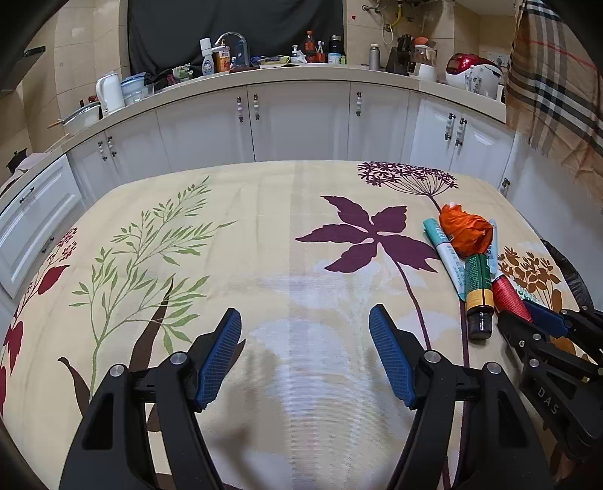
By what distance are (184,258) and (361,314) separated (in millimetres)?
161

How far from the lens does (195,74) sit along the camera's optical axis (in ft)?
3.390

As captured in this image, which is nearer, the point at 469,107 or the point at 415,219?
the point at 415,219

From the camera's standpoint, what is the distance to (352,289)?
0.167 metres

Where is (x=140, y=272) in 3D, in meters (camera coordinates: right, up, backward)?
(-0.158, -0.018, -0.182)

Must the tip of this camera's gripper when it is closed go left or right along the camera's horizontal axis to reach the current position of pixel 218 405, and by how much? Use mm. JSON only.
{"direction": "left", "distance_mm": 50}

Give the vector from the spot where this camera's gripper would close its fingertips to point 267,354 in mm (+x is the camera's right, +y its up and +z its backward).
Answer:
(-23, -28, -2)

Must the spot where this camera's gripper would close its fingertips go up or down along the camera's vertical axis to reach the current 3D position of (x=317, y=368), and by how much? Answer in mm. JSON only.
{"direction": "down", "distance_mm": 34}

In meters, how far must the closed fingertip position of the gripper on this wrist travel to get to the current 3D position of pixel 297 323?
0.022

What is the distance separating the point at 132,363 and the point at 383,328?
16.7 cm

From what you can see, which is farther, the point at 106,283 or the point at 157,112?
the point at 157,112

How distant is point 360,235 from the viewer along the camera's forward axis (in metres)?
0.210

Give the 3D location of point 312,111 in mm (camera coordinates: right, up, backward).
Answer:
(37, 609, -864)

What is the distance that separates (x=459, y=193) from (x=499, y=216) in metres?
0.071

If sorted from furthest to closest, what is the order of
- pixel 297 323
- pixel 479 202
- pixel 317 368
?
pixel 479 202, pixel 297 323, pixel 317 368

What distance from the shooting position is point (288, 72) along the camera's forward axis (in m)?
0.712

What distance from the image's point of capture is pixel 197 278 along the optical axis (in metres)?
0.177

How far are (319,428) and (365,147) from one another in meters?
1.125

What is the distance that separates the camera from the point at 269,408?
0.108 m

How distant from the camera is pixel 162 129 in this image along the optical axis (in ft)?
2.611

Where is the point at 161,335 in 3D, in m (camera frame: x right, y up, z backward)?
(-0.104, -0.060, -0.137)

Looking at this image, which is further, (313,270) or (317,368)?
(313,270)

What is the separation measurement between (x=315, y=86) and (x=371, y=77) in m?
0.244

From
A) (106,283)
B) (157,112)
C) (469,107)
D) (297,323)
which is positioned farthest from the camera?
(157,112)

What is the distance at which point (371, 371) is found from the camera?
123 millimetres

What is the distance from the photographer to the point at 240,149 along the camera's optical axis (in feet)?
3.093

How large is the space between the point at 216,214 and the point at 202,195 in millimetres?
60
